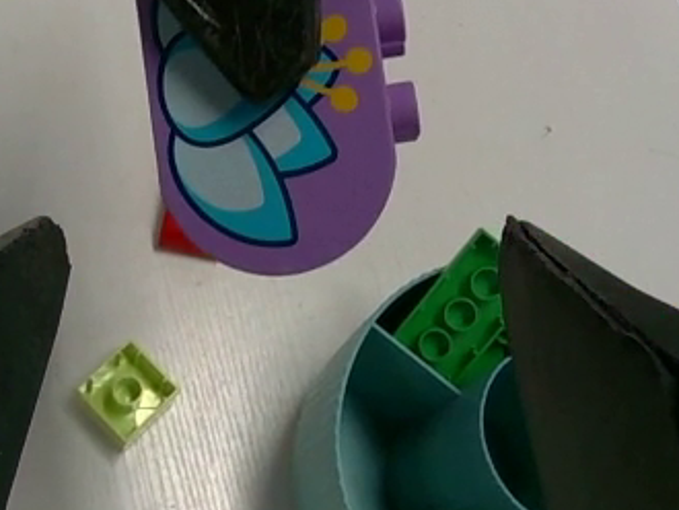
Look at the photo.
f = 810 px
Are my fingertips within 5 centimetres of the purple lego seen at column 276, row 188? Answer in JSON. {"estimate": true}
